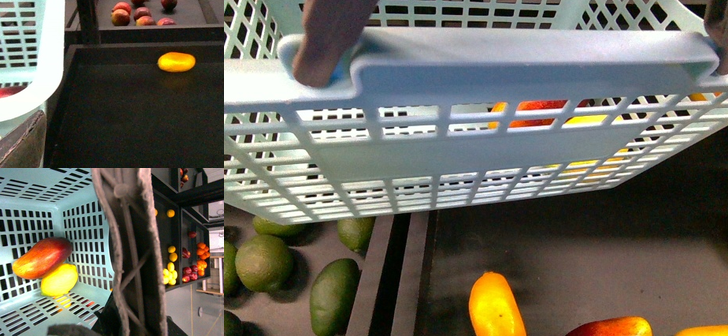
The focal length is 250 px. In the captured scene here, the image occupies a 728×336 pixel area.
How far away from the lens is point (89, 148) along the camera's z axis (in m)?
0.57

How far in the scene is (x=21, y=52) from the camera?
424 millimetres

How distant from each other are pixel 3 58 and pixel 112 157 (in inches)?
11.96

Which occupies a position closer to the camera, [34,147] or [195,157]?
[34,147]

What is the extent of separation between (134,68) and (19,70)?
434 millimetres

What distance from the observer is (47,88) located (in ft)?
0.58

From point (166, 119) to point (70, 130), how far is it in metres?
0.24

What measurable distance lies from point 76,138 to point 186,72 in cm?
40.9

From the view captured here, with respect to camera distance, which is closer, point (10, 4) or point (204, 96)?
point (10, 4)

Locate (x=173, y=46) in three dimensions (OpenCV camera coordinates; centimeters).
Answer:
(19.7, -12.1, 77.4)

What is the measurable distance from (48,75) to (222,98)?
61.0 cm

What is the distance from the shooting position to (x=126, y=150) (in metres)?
0.57

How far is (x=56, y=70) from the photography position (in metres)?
0.19

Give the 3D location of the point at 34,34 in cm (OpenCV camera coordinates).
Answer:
(-13.1, -8.4, 41.6)

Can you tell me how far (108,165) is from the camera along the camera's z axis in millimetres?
537

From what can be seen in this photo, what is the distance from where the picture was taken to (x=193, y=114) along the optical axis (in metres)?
0.64

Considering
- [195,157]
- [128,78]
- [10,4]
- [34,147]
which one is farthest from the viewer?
[128,78]

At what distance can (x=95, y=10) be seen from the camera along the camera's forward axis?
535 millimetres

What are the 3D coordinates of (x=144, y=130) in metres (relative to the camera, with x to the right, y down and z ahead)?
(0.080, 0.115, 0.612)

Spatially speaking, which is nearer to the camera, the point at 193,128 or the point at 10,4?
the point at 10,4

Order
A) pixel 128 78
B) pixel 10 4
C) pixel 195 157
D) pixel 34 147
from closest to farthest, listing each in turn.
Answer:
pixel 34 147, pixel 10 4, pixel 195 157, pixel 128 78

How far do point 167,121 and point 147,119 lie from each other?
0.172ft

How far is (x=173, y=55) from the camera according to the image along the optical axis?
77.0 centimetres
